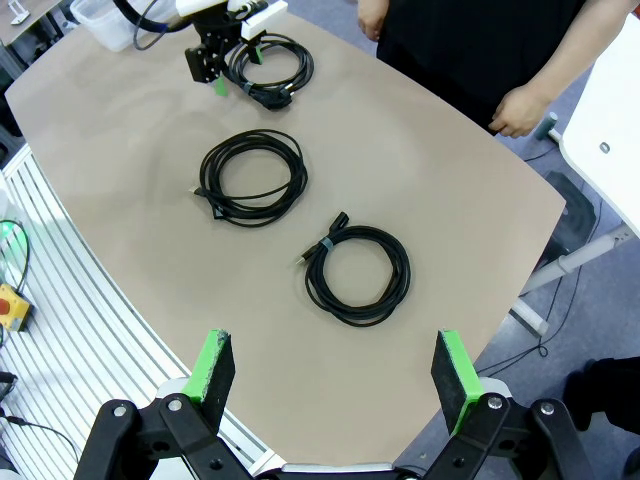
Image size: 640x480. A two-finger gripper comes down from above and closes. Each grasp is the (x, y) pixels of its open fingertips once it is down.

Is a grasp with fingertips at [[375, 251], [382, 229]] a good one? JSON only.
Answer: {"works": true}

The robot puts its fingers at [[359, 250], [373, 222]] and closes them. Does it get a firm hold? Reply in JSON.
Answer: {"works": true}

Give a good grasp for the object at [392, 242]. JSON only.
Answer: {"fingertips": [[376, 261], [387, 224]]}

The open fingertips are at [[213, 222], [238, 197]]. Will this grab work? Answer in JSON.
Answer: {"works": true}

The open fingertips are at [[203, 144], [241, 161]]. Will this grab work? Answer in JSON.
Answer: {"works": true}

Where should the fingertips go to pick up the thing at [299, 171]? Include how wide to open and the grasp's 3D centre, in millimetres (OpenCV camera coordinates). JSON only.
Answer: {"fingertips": [[198, 216], [236, 187]], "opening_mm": 71, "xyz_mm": [-152, -70, 517]}

